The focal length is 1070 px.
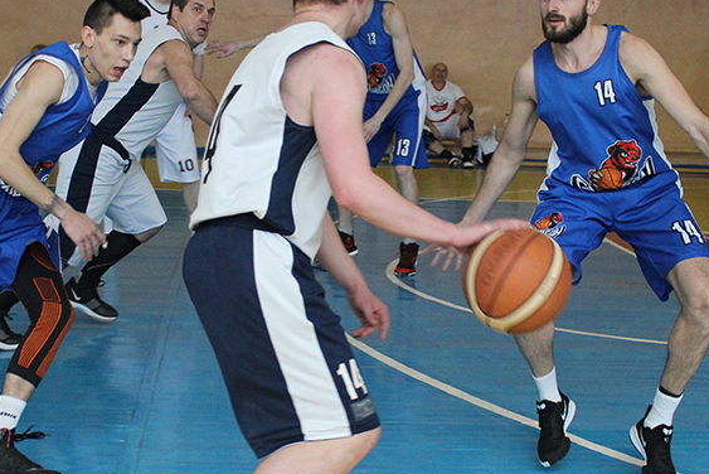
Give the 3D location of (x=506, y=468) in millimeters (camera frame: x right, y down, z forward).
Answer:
(562, 854, 3962)

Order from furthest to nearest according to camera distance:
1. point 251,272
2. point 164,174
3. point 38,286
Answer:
point 164,174 → point 38,286 → point 251,272

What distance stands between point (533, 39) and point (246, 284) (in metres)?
14.2

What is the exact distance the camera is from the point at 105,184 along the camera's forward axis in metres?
5.70

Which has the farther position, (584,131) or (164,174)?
(164,174)

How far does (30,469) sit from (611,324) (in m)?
3.84

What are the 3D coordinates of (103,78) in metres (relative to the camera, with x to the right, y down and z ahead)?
(-0.90, -0.57, 3.80)

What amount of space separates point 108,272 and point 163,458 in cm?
350

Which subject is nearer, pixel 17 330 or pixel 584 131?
pixel 584 131

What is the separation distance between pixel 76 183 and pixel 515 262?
342 cm

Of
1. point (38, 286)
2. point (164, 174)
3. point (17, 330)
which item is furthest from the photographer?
point (164, 174)

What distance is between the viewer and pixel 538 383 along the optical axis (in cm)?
410

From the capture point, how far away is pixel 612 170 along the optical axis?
399 centimetres

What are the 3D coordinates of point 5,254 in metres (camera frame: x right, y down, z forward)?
(-1.27, 0.06, 3.85)

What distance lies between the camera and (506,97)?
1619 centimetres

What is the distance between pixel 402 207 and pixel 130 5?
5.62ft

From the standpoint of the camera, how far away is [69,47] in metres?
3.83

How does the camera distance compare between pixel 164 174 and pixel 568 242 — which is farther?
pixel 164 174

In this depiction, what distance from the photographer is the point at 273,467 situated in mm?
2483

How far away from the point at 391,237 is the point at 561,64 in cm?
485

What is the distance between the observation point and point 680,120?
385 centimetres

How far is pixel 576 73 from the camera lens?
400 cm

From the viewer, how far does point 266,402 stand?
2.50m
